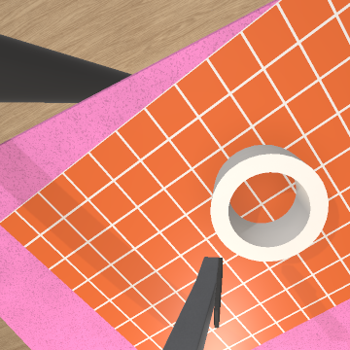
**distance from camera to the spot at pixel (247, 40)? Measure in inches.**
8.3 inches from the camera.

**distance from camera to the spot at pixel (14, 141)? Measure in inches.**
11.6 inches from the camera.

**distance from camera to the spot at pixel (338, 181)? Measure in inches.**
8.9 inches from the camera.

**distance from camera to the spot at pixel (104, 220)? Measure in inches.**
11.8 inches from the camera.

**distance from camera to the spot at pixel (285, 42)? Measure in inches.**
8.0 inches from the camera.

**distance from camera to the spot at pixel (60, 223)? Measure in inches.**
12.3 inches from the camera.

